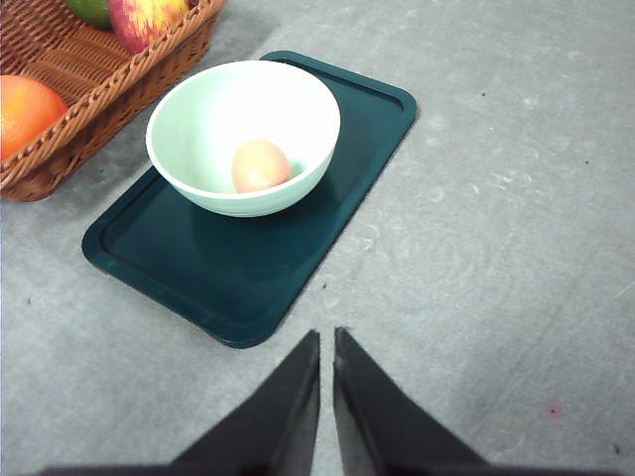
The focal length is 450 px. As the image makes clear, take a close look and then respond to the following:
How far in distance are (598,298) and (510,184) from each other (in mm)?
105

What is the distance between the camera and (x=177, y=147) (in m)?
0.324

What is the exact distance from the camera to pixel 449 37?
17.99 inches

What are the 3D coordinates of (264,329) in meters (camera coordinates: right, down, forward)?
(-0.040, 0.060, 0.289)

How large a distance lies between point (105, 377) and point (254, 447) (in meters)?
0.254

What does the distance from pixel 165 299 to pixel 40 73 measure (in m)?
0.291

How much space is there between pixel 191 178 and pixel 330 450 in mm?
204

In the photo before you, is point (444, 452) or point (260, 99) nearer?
point (444, 452)

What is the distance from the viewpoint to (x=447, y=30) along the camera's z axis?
1.520ft

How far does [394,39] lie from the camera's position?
45.7 centimetres

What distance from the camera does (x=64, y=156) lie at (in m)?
0.348

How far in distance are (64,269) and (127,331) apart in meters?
0.074

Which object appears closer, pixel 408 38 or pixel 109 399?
pixel 109 399

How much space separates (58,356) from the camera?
292mm

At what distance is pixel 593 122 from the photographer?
0.390 metres

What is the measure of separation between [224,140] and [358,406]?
0.307m

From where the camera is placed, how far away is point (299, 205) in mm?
347

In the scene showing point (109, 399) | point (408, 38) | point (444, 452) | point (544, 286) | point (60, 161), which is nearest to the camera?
point (444, 452)

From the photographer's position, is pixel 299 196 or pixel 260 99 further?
pixel 260 99

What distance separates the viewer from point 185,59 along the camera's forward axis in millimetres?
420

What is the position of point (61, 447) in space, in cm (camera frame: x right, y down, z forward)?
(-15.5, 12.3, 26.3)

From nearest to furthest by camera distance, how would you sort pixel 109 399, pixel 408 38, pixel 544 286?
1. pixel 109 399
2. pixel 544 286
3. pixel 408 38

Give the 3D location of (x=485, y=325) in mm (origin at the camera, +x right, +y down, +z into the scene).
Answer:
(105, 58, 296)
